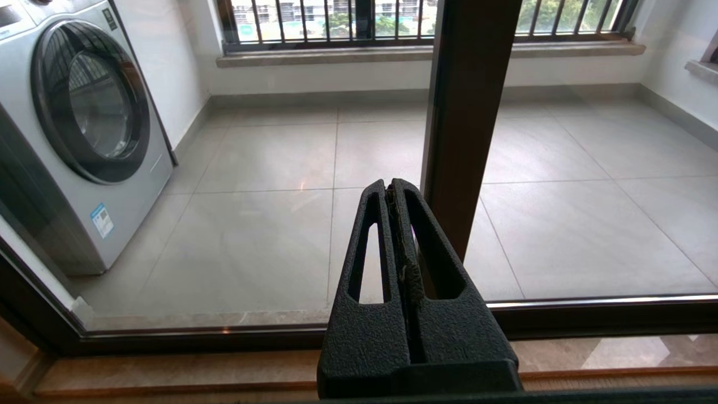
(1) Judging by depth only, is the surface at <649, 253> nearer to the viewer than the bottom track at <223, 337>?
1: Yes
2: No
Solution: 2
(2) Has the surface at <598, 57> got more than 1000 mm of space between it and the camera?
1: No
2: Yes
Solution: 2
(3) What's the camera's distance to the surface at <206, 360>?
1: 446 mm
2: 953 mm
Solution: 2
